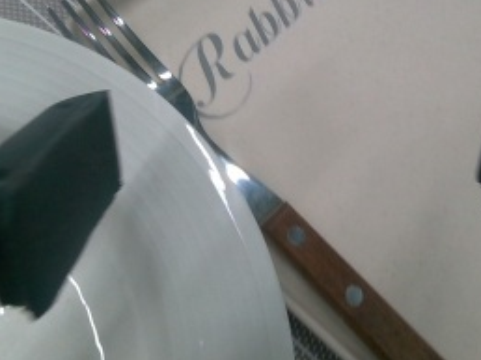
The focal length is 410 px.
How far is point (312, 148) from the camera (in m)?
0.156
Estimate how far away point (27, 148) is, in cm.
6.8
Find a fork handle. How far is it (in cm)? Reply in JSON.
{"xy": [403, 351], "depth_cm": 12.9}
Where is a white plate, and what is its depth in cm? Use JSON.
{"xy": [174, 306], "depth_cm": 11.1}
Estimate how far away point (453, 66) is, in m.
0.178
